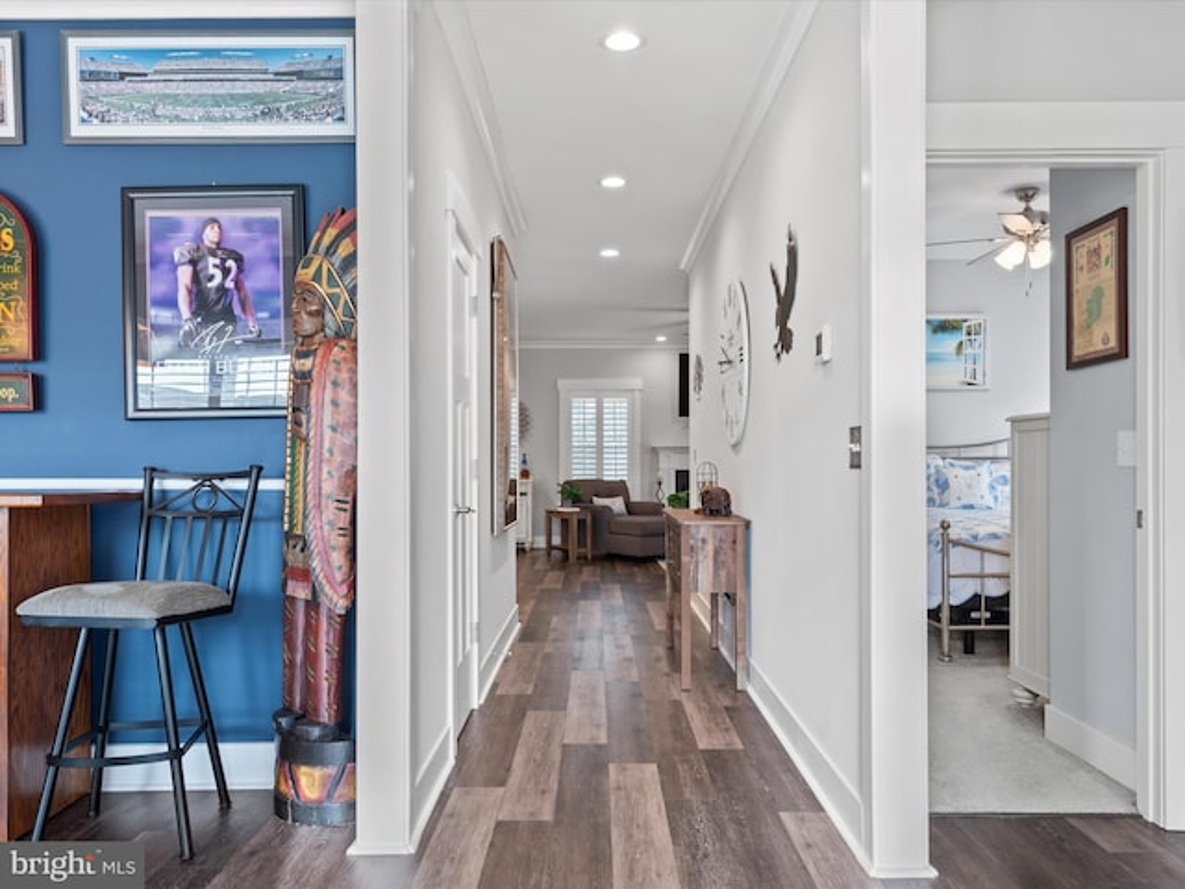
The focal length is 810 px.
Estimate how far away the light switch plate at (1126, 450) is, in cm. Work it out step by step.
Endpoints: (1126, 429), (1126, 467)
True size ≈ 12.9 cm
Size in the image = 467 - 429 = 38 px
Distance from the camera = focal length · true size / size in the image = 810 · 12.9 / 38 = 275.0 cm
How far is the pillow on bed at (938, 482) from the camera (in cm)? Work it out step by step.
Endpoints: (937, 455), (938, 507)
True size ≈ 38.0 cm
Size in the image = √((938 - 937)² + (507 - 455)²) = 52 px
Distance from the camera = focal length · true size / size in the image = 810 · 38.0 / 52 = 591.9 cm
